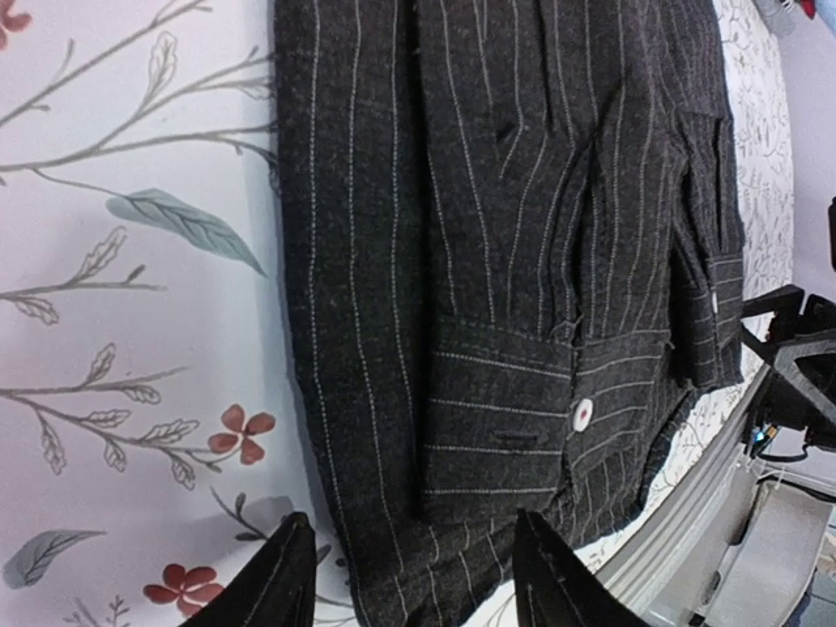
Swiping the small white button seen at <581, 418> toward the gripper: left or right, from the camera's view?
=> Left
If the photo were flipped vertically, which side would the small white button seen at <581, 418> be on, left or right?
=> Right
